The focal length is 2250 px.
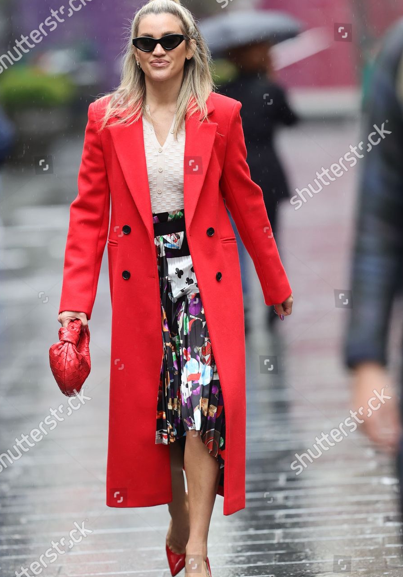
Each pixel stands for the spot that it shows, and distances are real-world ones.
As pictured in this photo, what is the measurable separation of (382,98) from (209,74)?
13.0 feet

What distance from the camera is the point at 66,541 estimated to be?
9.20 m

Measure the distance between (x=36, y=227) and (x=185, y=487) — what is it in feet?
61.5

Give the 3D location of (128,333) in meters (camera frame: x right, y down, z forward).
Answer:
(-0.25, 0.16, 7.85)

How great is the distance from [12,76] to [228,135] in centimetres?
3797

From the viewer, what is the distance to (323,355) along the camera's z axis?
50.4 ft

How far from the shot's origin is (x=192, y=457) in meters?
7.74

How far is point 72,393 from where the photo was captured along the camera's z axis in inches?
291

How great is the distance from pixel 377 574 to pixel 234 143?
1594 mm

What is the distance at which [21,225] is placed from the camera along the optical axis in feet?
94.7

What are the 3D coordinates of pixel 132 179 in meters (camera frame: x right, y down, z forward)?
(-0.23, -0.37, 7.61)

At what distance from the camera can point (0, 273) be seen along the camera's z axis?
2263 centimetres

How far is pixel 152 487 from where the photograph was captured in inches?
313

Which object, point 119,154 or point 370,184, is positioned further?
point 119,154

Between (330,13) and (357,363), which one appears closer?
(357,363)

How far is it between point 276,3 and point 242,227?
41.5 m

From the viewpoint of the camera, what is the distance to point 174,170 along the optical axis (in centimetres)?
767

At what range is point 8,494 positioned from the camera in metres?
10.5

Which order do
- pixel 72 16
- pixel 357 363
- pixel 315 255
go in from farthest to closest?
1. pixel 72 16
2. pixel 315 255
3. pixel 357 363

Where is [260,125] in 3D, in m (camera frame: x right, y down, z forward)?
(0.40, -1.11, 15.33)

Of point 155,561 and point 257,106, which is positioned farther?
point 257,106

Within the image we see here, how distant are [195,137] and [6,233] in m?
20.1

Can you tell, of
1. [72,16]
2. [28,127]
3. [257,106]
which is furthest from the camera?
[72,16]
